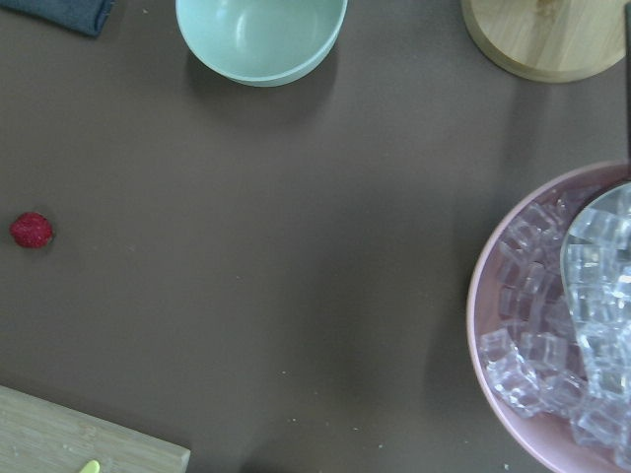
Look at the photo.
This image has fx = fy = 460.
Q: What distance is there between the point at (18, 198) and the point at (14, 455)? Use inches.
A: 9.0 in
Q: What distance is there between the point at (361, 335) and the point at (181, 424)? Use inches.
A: 6.8 in
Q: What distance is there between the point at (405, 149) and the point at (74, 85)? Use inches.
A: 12.2 in
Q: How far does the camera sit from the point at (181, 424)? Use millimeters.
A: 391 mm
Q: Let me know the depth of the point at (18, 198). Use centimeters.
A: 42.3 cm
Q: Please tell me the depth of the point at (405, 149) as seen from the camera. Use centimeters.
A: 38.3 cm
